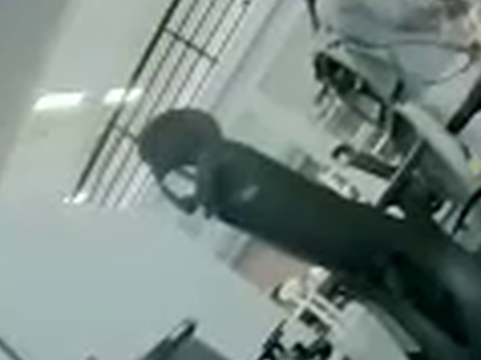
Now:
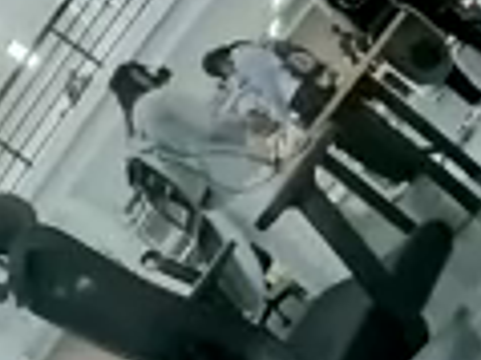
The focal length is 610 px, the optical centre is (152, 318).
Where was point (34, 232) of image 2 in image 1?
[218, 147]
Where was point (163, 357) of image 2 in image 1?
[350, 266]
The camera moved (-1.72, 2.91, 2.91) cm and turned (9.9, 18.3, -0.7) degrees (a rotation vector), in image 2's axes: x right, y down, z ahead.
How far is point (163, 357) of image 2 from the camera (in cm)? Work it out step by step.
In image 1: (350, 266)
Lens distortion: too large to triangulate
Estimated depth ≈ 110.4 cm
